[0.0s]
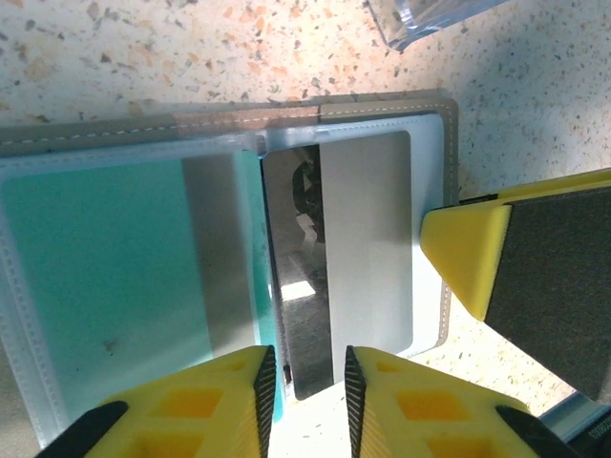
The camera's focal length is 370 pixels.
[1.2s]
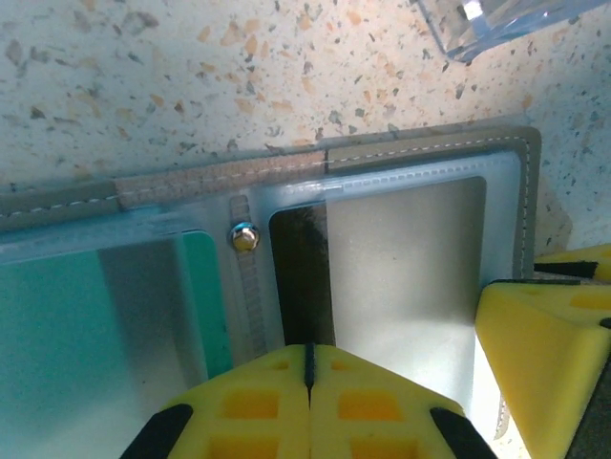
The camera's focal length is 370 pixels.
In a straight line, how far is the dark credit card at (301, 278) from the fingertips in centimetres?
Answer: 2.4 cm
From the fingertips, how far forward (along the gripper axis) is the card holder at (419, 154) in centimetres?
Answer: 2.3 cm
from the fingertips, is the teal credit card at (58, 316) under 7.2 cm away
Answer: Yes
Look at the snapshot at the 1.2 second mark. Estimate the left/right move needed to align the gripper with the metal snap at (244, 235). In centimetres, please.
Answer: Left 1.4 cm
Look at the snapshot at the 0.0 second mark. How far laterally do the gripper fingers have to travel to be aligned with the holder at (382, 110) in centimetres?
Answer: Right 2.4 cm
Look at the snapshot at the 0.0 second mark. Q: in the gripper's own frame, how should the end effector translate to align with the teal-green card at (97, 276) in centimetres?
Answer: Left 5.4 cm; up 1.9 cm
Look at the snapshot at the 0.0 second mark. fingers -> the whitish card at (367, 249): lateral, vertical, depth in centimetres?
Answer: Right 2.0 cm; up 0.4 cm; forward 5.1 cm
